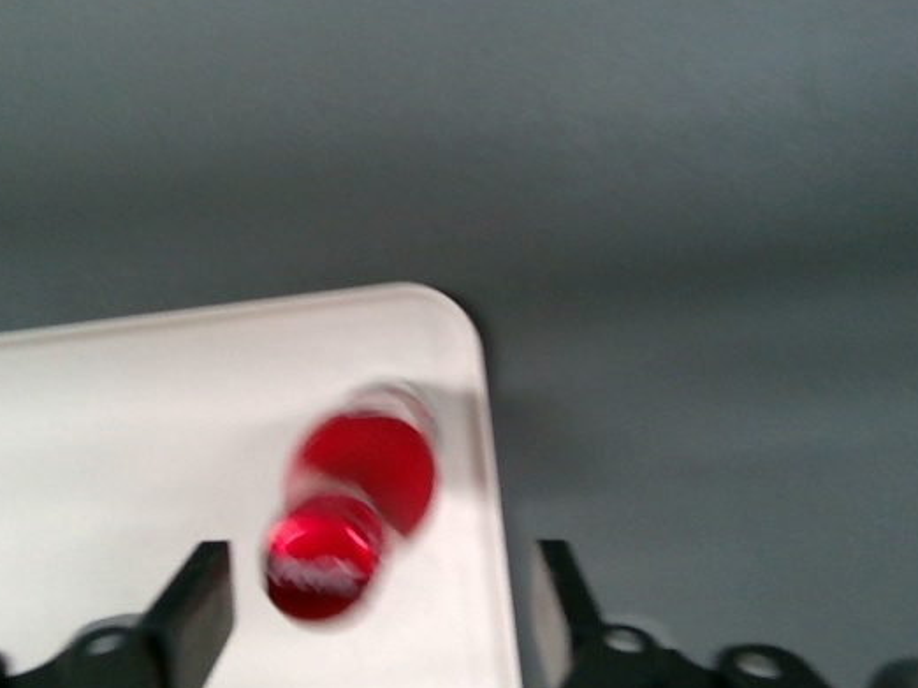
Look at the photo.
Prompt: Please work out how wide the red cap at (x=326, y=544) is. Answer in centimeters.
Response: About 2.6cm.

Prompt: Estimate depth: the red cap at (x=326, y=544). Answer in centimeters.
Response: About 15.6cm.

